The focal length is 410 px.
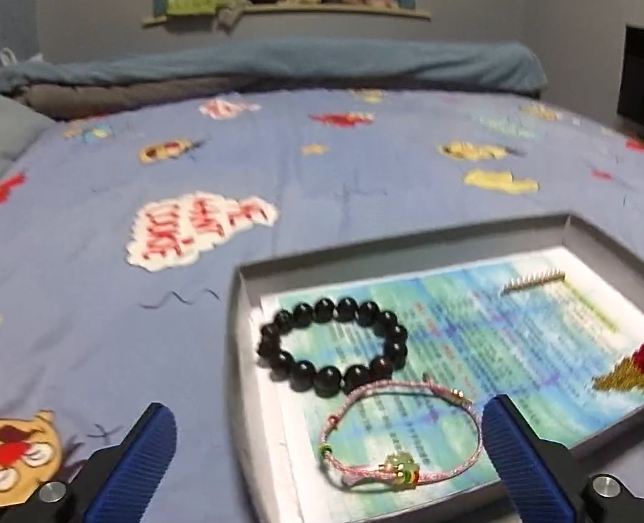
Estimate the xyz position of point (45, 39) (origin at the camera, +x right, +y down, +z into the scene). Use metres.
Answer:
(-1.567, -1.300, 1.650)

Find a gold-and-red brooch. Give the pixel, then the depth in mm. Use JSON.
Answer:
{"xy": [640, 367], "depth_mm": 193}

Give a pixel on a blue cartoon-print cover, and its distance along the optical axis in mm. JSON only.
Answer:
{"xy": [331, 156], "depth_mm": 565}

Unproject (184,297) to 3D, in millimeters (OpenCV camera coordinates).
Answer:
(-102, 25, 288)

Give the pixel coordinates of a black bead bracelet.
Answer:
(331, 344)

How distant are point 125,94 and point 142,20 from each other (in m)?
1.266

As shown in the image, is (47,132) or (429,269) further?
(47,132)

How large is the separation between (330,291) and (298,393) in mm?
93

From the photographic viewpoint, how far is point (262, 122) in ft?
2.479

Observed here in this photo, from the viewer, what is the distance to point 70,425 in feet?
0.608

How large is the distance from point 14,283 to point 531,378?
0.424 metres

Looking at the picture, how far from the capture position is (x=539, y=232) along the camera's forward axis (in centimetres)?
31.4

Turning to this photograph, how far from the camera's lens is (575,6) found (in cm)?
153.8

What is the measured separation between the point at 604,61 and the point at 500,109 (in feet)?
4.042

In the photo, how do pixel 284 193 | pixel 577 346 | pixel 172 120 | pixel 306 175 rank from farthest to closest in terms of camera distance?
1. pixel 172 120
2. pixel 306 175
3. pixel 284 193
4. pixel 577 346

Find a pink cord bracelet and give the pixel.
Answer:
(400, 443)

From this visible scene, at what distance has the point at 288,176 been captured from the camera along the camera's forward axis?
496mm

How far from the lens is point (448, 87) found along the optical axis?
1.121 meters

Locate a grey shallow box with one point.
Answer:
(247,380)

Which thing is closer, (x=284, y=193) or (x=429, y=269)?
(x=429, y=269)

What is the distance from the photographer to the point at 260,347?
0.232 m

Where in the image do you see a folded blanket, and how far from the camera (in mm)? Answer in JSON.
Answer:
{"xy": [265, 64], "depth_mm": 1046}

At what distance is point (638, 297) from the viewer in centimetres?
24.4
